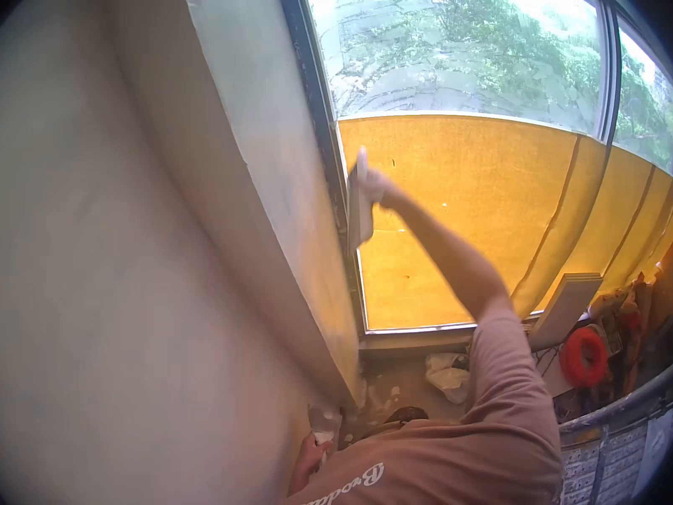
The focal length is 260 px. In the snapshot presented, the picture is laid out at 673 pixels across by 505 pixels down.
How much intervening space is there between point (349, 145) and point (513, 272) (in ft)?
3.108

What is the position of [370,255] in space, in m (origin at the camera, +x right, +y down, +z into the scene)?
(0.138, 0.011, 1.049)

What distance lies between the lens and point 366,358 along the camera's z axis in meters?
1.573

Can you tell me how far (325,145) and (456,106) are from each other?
398 mm

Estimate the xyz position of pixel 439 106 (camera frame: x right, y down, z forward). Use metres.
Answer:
(0.294, -0.406, 0.598)

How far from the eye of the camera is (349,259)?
3.452 feet

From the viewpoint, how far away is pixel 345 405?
1.285m

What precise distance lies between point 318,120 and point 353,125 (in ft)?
0.338

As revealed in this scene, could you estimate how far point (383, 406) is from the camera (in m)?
1.392

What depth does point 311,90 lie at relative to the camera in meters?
0.559

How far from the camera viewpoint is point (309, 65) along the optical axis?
505 millimetres

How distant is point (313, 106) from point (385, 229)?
20.81 inches

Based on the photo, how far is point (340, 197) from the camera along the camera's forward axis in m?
0.804

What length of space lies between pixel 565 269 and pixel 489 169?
0.730m

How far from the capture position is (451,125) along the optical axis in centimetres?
63.1

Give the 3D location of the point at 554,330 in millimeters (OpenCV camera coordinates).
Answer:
(1430, 479, 1169)

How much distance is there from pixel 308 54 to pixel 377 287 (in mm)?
995

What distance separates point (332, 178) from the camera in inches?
30.34
